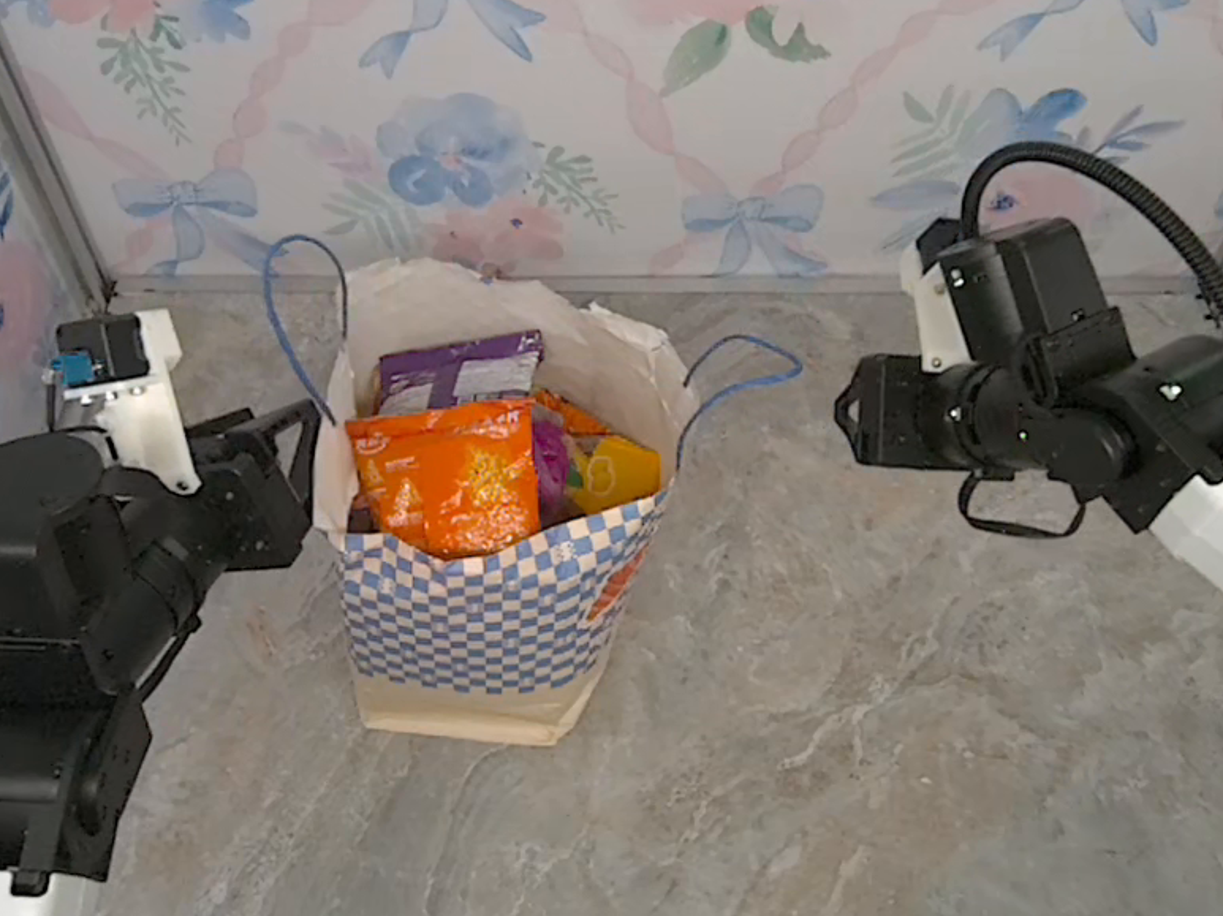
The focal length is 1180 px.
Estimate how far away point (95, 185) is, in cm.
117.0
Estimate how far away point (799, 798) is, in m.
0.896
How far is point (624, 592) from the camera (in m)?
0.815
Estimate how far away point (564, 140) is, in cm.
114.3
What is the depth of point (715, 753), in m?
0.915
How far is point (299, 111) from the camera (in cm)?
111.2
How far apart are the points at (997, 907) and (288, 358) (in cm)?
62.8
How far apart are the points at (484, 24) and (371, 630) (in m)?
0.550
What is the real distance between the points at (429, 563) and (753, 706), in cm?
34.8
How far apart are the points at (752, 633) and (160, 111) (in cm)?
72.1
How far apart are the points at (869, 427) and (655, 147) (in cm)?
52.8
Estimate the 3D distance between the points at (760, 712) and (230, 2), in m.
0.747
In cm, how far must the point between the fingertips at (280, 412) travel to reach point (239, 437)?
8.5
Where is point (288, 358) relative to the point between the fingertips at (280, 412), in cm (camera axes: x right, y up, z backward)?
-1.7, 3.4, -8.2
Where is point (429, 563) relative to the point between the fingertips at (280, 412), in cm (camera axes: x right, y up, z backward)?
7.8, -9.3, -5.0
